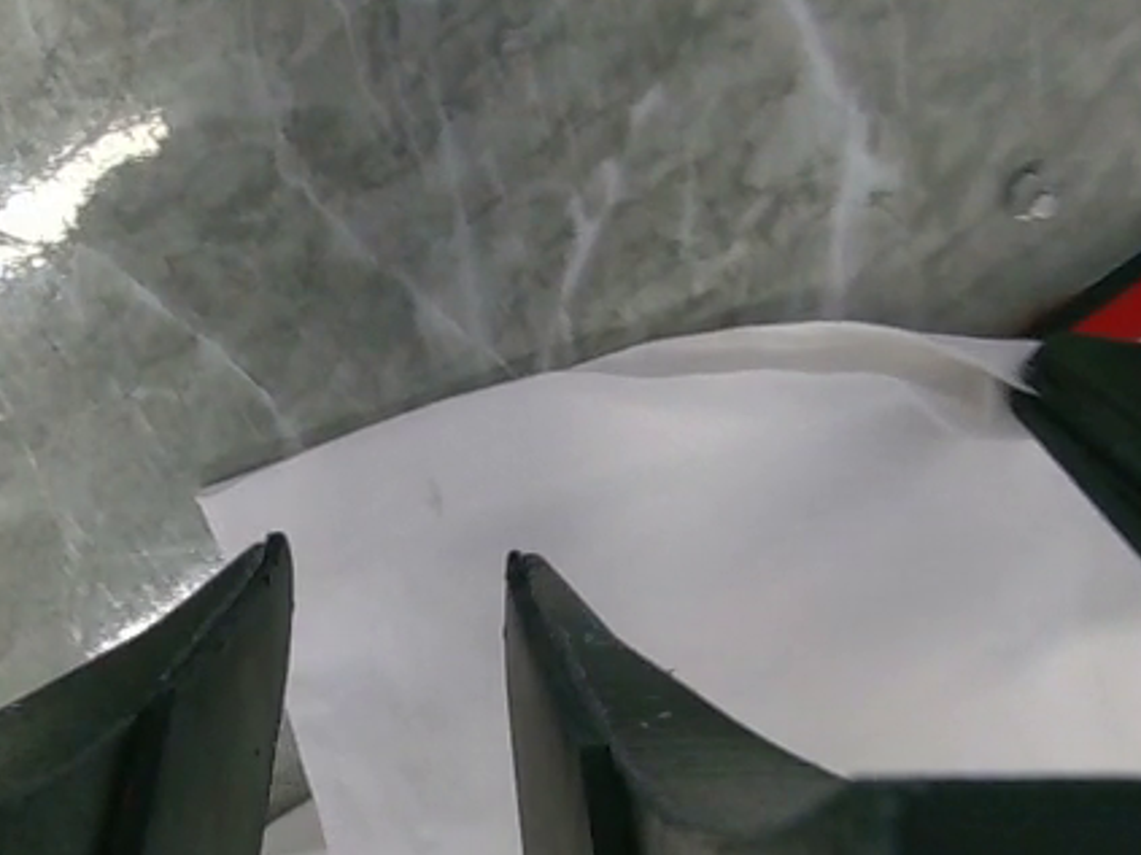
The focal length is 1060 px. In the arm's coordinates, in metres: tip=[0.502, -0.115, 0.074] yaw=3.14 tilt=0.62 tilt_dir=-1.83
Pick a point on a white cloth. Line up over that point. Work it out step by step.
White cloth: pixel (810, 513)
Spot straight below the gripper: (356, 454)
Gap right in the image ≈ 0.097 m
Gap up in the image ≈ -0.018 m
Image right, in the arm's axes = (cos(yaw), sin(yaw)) = (cos(3.14), sin(3.14)) = (-1.000, 0.002)
Image up, in the arm's axes = (-sin(yaw), cos(yaw)) = (-0.002, -1.000)
Move = gap right · image right + gap up · image up = 0.097 · (-1.000, 0.002) + (-0.018) · (-0.002, -1.000) = (-0.097, 0.018) m
New position = tip + move = (0.502, -0.115) + (-0.097, 0.018) = (0.405, -0.097) m
Length of the move = √((-0.097)² + 0.018²) = 0.099 m
Lined up already (within 0.02 m)? 0.099 ≥ 0.02, so no
